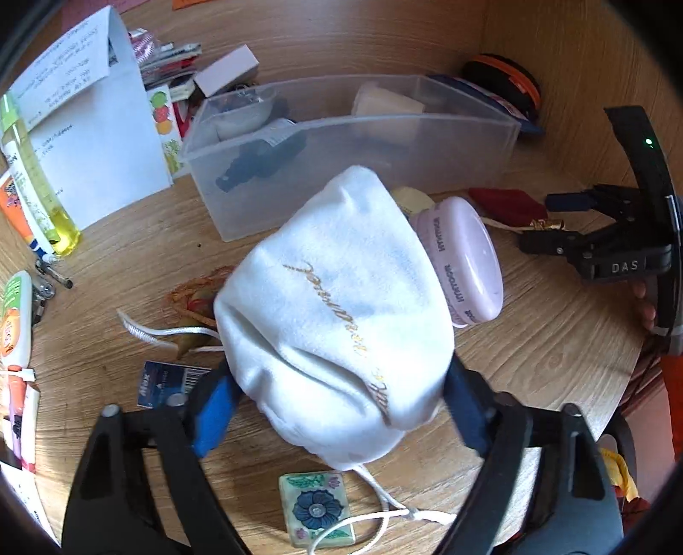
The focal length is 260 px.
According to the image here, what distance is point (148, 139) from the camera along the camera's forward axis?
180 millimetres

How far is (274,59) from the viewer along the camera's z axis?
26.1cm

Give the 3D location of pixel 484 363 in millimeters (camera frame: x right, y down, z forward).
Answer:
(76, 46, 118)

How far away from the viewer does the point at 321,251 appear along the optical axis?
7.8 centimetres

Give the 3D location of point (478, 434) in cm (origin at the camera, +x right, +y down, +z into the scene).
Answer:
(4.1, 4.7, 6.1)

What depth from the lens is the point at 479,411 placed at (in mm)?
63

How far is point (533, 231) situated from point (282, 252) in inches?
6.98

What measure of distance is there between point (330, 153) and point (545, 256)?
7.19 inches

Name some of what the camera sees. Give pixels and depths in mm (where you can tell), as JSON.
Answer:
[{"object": "yellow spray bottle", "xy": [34, 188]}, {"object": "pink round jar", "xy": [465, 260], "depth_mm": 87}, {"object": "dark bottle", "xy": [261, 162], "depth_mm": 134}, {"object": "flower tile", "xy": [316, 508]}, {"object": "blue barcode card", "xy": [171, 384], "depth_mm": 102}, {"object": "white drawstring pouch", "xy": [337, 307], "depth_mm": 74}]

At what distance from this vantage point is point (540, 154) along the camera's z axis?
12.04 inches

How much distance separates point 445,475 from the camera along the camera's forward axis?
0.281 feet

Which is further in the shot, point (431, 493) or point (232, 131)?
point (232, 131)

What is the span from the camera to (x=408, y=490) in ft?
0.272

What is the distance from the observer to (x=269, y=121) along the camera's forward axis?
250 mm

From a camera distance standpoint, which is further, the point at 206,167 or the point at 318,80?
the point at 318,80

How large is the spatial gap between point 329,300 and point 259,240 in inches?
4.51

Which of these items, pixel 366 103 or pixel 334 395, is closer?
pixel 334 395

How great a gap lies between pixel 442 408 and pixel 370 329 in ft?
0.227
